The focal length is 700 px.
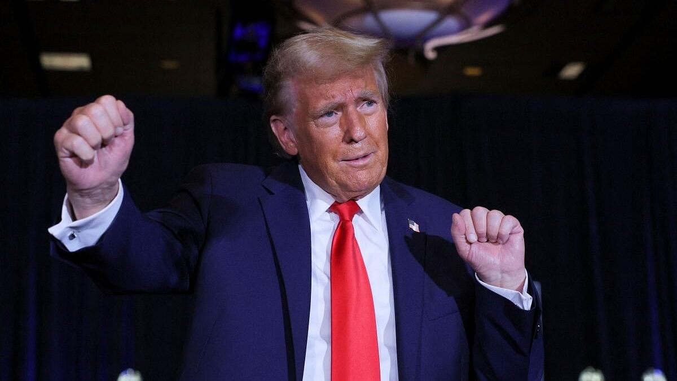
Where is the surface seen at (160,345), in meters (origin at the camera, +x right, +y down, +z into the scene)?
(-1.25, 1.09, 4.93)

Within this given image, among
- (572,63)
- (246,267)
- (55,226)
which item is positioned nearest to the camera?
(55,226)

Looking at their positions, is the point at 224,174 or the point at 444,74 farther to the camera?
the point at 444,74

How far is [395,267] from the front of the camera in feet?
4.27

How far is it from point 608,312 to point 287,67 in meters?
4.37

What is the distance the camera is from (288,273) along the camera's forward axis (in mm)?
1229

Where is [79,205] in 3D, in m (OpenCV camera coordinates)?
(-0.39, 0.02, 1.04)

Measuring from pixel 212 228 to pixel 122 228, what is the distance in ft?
0.76

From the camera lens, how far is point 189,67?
702 cm

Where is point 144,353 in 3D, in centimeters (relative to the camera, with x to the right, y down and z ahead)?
(-136, 115, 493)

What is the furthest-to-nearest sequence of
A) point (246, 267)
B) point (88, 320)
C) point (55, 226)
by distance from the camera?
point (88, 320)
point (246, 267)
point (55, 226)

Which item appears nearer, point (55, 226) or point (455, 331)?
point (55, 226)

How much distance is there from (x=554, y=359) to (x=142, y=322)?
2.97 m

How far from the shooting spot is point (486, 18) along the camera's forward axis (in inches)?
210

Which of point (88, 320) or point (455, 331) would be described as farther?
point (88, 320)

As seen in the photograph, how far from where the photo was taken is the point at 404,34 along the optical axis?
5336 millimetres

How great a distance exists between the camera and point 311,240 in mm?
1318

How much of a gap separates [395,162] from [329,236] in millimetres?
4008

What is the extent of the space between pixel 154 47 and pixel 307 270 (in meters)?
5.82

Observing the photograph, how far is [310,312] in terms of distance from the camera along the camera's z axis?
4.13 feet

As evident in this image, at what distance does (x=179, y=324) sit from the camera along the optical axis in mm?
4965

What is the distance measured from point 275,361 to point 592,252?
444cm

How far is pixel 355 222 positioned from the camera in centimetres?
141
